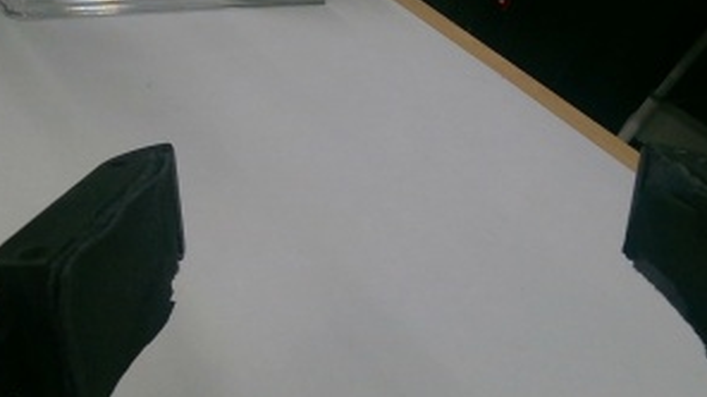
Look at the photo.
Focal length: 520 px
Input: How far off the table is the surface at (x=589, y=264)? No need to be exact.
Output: 0 cm.
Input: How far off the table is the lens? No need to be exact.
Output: 18 cm.
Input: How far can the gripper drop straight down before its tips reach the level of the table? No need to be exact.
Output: 11 cm.
